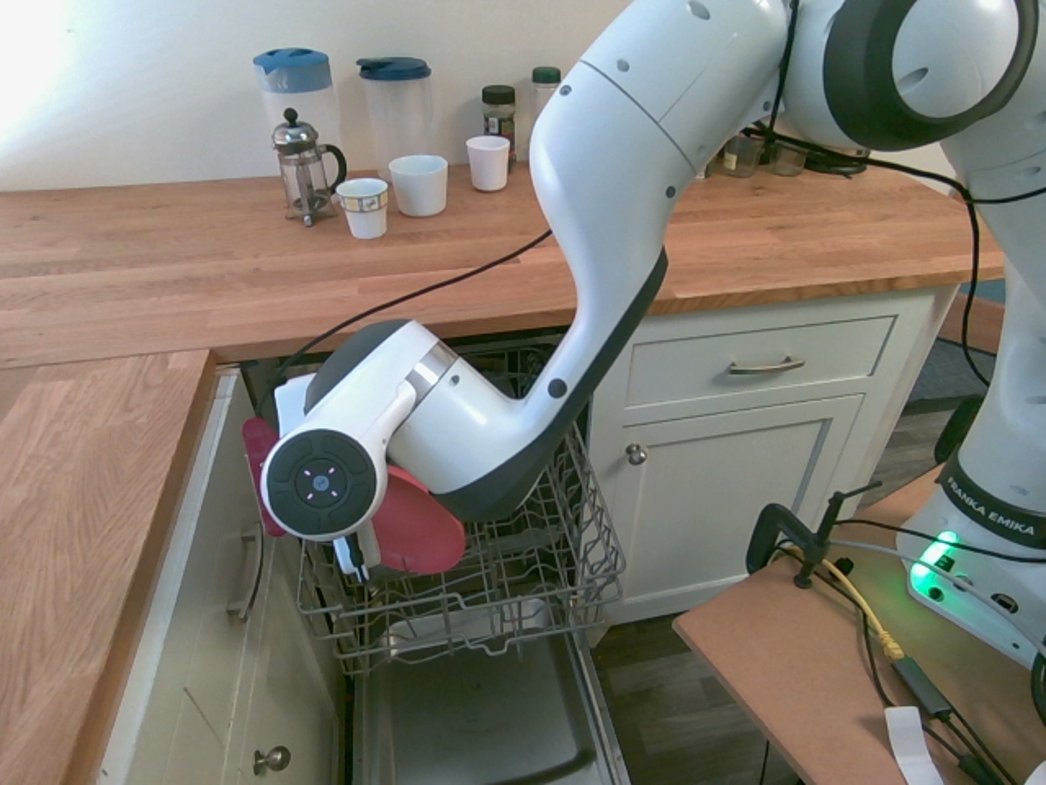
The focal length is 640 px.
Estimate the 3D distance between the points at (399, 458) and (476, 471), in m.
0.062
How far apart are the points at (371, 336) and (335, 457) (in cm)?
10.2
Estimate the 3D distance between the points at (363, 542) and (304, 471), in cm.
19.2
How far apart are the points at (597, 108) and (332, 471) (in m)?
0.280
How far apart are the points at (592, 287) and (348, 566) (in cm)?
34.8
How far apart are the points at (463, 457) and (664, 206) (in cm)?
22.4
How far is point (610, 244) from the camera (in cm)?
41.1
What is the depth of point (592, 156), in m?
0.386
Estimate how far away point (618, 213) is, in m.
0.400
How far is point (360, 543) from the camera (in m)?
0.589
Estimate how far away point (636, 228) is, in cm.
40.7
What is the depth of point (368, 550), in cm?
59.1
